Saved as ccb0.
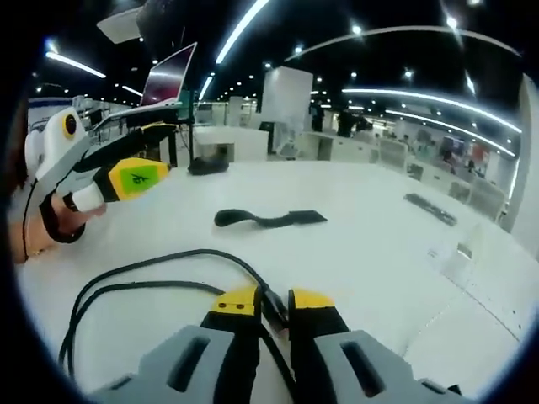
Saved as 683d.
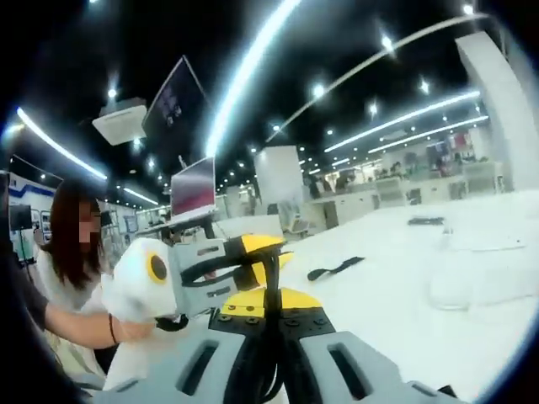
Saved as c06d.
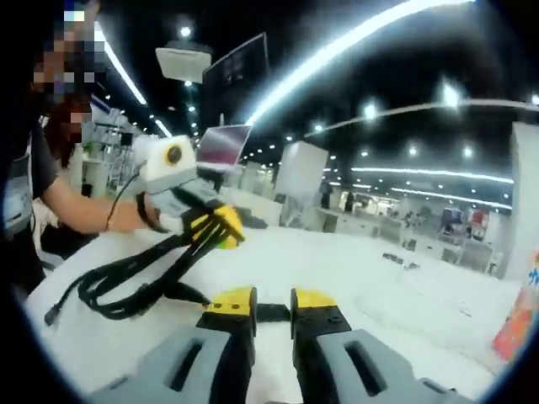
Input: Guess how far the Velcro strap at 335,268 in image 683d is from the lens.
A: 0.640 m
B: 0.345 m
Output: B
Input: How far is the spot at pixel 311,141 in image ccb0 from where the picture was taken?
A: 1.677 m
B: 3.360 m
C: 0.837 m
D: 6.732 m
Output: B
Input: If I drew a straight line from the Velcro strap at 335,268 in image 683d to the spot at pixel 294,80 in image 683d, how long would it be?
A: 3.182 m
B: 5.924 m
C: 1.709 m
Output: A
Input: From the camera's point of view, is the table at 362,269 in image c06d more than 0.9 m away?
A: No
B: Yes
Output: A
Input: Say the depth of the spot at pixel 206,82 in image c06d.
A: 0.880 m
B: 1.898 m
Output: A
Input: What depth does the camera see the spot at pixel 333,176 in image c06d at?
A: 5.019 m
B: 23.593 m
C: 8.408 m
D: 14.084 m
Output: A
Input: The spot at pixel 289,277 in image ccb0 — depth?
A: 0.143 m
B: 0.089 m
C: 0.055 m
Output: A
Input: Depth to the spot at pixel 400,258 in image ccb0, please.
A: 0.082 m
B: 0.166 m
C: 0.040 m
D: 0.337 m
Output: B
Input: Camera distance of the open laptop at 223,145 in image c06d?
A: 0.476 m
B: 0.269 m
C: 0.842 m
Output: C
